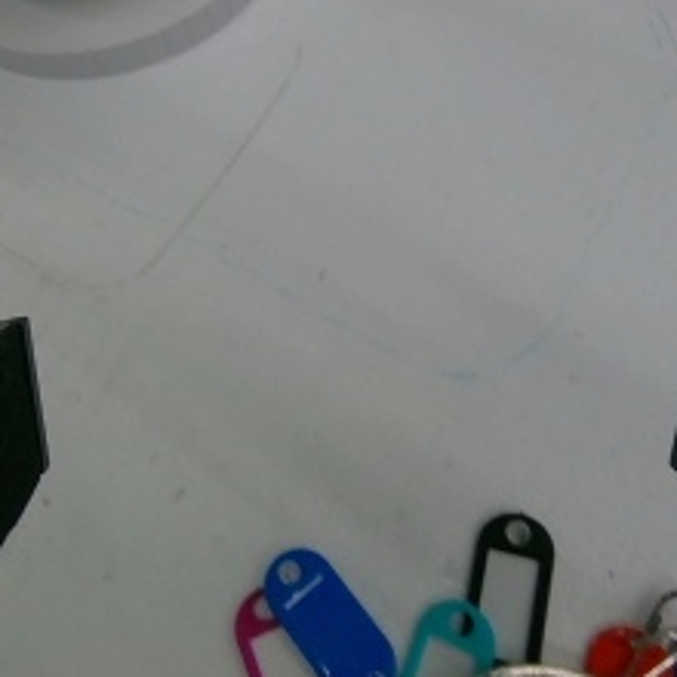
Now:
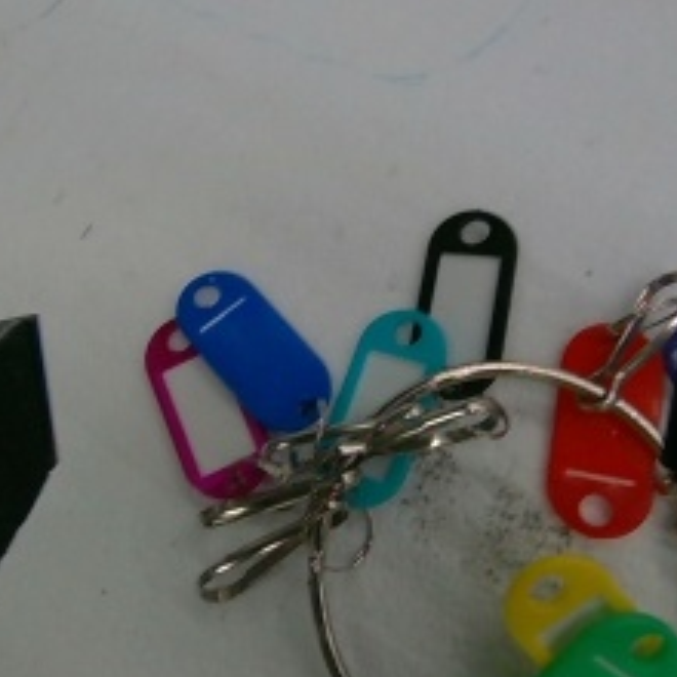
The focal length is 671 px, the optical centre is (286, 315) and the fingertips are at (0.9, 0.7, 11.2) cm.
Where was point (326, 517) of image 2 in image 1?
out of view
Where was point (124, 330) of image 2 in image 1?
[215, 596]
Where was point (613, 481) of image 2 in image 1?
out of view
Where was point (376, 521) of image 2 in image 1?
out of view
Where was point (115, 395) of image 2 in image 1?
[207, 658]
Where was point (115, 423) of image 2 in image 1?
out of view
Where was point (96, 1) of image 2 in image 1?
[187, 267]
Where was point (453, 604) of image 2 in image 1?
out of view
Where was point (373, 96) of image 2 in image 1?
[432, 390]
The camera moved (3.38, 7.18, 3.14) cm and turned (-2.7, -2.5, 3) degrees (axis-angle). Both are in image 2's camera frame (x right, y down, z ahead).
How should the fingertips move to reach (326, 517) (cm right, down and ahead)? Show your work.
Same point in image 1: out of view, so can't triangulate
Depth by eye: about 14.6 cm
Right of the camera = (x - centre x) * depth / focal length = (326 - 286) * 14.6 / 671 = 0.9 cm
Down from the camera = (y - centre y) * depth / focal length = (517 - 315) * 14.6 / 671 = 4.4 cm
From the fingertips = (right, down, depth) - fingertips = (0.9, 4.4, 14.6) - (0.9, 0.7, 11.2) = (0.0, 3.7, 3.4) cm
Would the fingertips close on that exact spot? no
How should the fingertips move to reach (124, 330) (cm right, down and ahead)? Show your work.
Same point in image 1: (215, 596)
Lens distortion: small
Without the rotation = (215, 596) rotated by (2.7, 2.5, -3) degrees = (259, 561)
Shift in y = 561 - 330 = 231 px
Pixels from centre = 561 - 315 = 246 px
Depth = (focal length * move down - pixels from centre * move ahead) / shift = (671 * 7.18 - 246 * 3.14) / 231 = (4817.78 - 772.44) / 231 = 4045.34 / 231 = 17.5 cm
Right of the camera = (x - centre x) * depth / focal length = (124 - 286) * 17.5 / 671 = -4.2 cm
Down from the camera = (y - centre y) * depth / focal length = (330 - 315) * 17.5 / 671 = 0.4 cm
From the fingertips = (right, down, depth) - fingertips = (-4.2, 0.4, 17.5) - (0.9, 0.7, 11.2) = (-5.1, -0.3, 6.3) cm
Would the fingertips close on that exact spot? no
